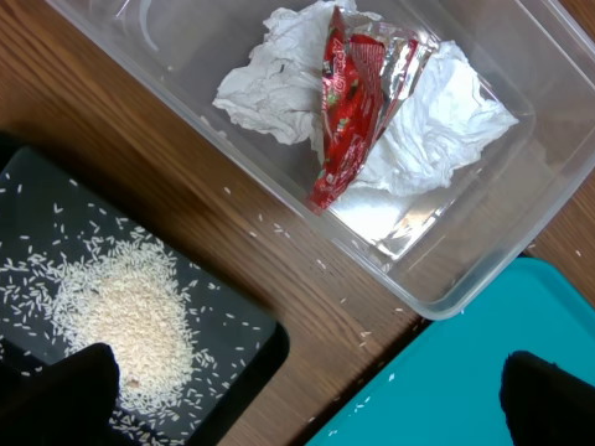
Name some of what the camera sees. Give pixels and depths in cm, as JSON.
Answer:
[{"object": "white napkin", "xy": [434, 136], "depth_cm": 30.6}, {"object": "tub", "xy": [558, 76], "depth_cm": 26.0}]

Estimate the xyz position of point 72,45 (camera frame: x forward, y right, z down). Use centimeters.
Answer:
(30.7, -16.9, -13.4)

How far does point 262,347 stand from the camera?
34.8 centimetres

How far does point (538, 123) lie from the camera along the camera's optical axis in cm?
31.4

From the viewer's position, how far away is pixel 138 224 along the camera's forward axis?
12.75 inches

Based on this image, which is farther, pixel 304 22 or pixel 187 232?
pixel 187 232

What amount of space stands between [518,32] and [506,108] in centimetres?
7.5

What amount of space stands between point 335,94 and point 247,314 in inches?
7.50

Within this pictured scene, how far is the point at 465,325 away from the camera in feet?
1.171

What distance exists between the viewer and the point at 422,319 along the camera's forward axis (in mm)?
357

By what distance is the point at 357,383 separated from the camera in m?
0.363

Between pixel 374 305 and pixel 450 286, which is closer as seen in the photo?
pixel 450 286

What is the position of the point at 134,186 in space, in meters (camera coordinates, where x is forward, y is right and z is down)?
(0.325, -0.129, -0.029)

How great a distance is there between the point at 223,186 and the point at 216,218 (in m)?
0.027

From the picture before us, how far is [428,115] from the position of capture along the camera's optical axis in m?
0.304

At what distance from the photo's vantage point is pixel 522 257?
0.341m

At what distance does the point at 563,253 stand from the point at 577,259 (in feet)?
0.051

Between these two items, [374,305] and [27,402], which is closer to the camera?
[27,402]
